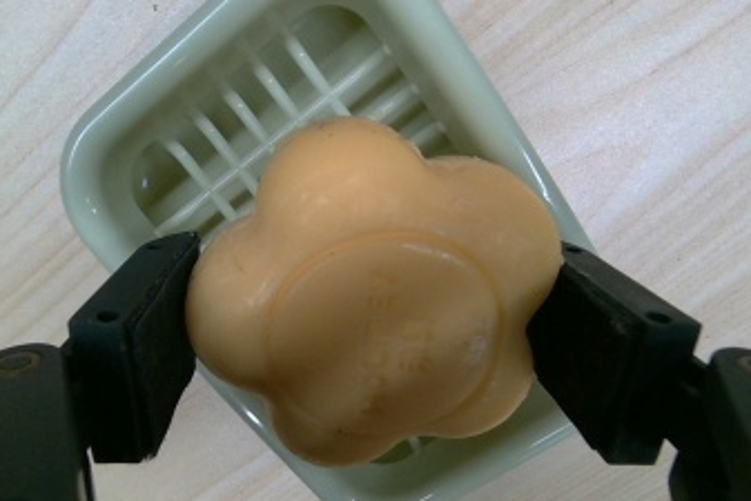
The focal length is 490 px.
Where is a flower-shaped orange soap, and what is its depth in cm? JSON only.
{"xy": [368, 290], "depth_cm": 7.4}
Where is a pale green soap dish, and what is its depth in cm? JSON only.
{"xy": [268, 65], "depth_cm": 11.1}
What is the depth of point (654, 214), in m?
0.130
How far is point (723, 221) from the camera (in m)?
0.130
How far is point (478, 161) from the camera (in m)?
0.083
